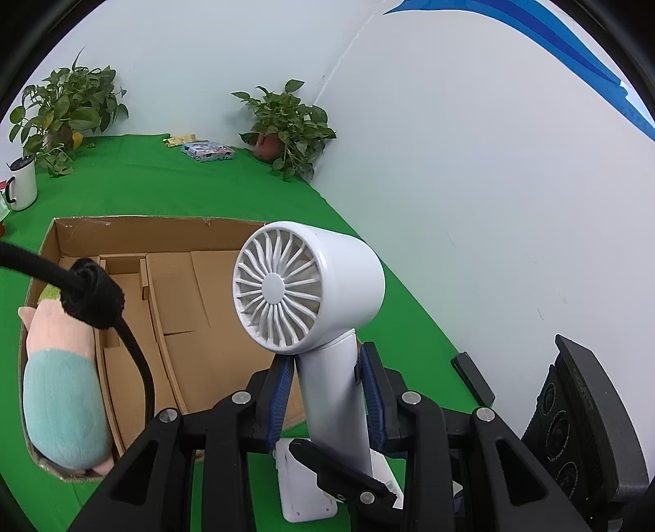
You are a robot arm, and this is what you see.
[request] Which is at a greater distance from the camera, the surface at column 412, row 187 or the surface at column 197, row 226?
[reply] Probably the surface at column 412, row 187.
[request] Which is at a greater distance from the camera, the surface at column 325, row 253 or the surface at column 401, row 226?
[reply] Probably the surface at column 401, row 226.
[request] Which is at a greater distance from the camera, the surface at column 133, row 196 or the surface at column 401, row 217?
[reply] Probably the surface at column 401, row 217.
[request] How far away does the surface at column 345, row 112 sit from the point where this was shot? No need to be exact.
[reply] About 90 centimeters.
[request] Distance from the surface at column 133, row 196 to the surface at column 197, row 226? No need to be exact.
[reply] It comes to 28 centimeters.
